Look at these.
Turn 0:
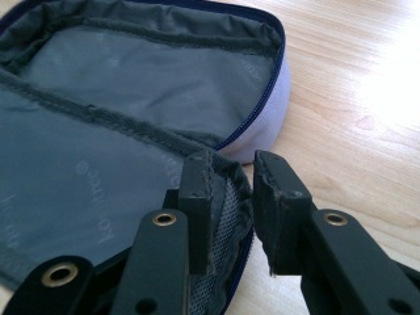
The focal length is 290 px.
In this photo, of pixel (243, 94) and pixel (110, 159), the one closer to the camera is pixel (110, 159).
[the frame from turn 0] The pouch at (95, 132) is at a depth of 17 cm.
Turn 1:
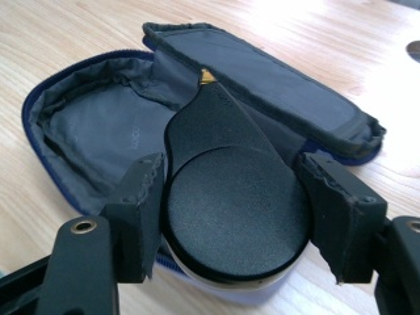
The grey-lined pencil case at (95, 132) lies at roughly 23 cm from the camera.
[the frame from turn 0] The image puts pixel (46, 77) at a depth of 23 cm.
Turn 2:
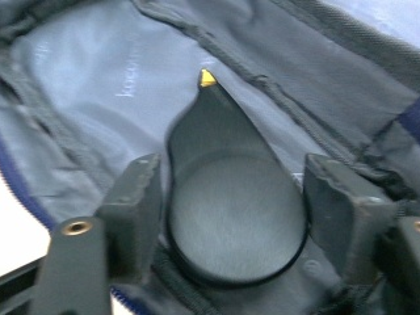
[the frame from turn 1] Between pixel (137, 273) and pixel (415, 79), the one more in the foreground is pixel (137, 273).
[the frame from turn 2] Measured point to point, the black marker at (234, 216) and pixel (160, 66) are 10 cm apart.
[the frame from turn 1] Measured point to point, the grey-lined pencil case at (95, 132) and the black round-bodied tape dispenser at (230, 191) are 17 cm apart.
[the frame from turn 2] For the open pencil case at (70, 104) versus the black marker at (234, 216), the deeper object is the open pencil case.
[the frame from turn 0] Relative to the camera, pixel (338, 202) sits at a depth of 17 cm.
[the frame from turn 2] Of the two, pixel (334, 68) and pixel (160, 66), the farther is pixel (160, 66).
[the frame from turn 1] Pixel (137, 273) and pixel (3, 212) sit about 18 cm from each other.
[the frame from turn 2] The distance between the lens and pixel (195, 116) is 12 cm.
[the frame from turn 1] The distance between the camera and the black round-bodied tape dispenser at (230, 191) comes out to 9 cm.
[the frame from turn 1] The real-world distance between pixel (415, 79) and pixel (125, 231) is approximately 32 cm.
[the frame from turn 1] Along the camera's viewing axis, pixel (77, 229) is 6 cm out.
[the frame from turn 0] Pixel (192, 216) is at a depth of 8 cm.
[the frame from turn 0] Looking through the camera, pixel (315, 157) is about 19 cm away.
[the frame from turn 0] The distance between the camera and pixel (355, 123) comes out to 20 cm.
